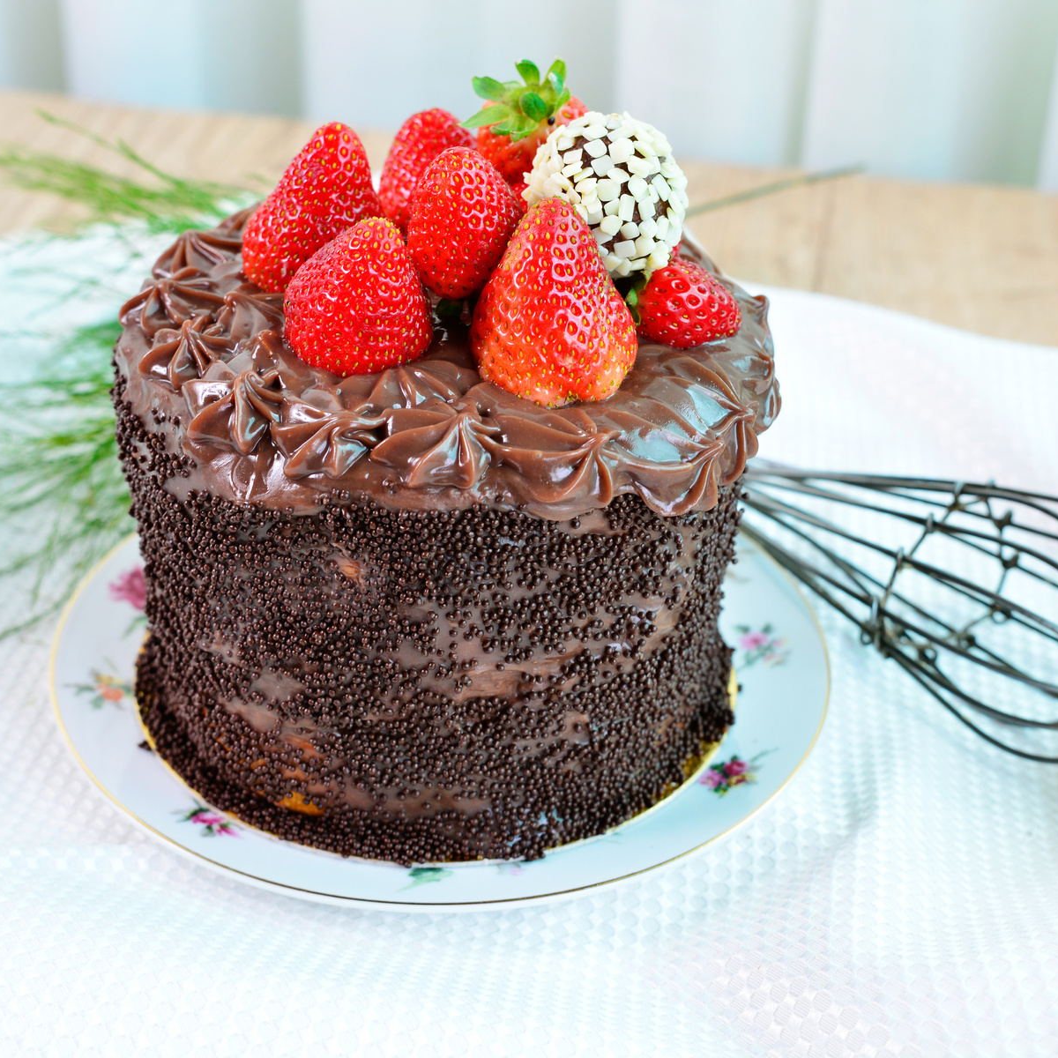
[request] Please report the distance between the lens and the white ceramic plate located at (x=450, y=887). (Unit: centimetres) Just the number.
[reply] 47.4
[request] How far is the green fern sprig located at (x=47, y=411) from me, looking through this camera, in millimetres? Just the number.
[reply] 650
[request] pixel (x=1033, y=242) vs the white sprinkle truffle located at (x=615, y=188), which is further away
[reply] pixel (x=1033, y=242)
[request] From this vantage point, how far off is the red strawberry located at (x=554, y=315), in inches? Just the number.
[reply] 17.2
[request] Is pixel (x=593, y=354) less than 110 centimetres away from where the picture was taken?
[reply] yes
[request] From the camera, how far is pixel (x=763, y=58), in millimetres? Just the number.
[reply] 799
